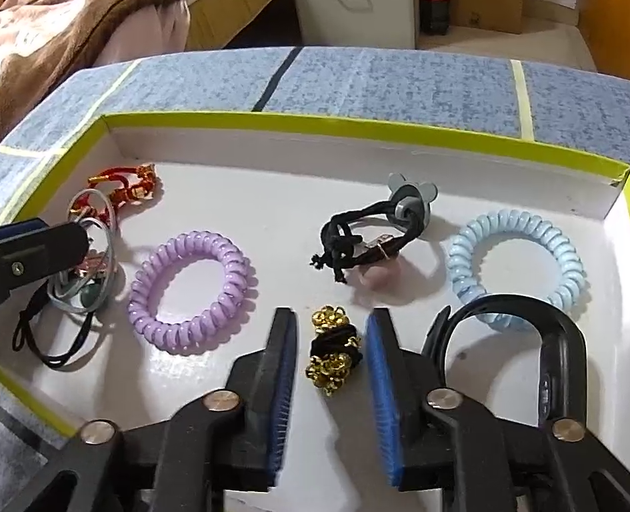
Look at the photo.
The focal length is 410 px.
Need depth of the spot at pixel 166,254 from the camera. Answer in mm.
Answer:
Estimated at 170 millimeters.
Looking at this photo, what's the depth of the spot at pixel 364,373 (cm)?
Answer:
Roughly 13.4 centimeters from the viewpoint.
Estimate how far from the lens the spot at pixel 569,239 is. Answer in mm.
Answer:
It's about 147 millimeters away.
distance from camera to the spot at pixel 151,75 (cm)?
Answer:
The spot at pixel 151,75 sits about 29.0 centimeters away.
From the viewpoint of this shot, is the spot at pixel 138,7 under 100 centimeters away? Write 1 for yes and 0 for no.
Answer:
1
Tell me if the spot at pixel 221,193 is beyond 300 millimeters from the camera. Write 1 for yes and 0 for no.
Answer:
0
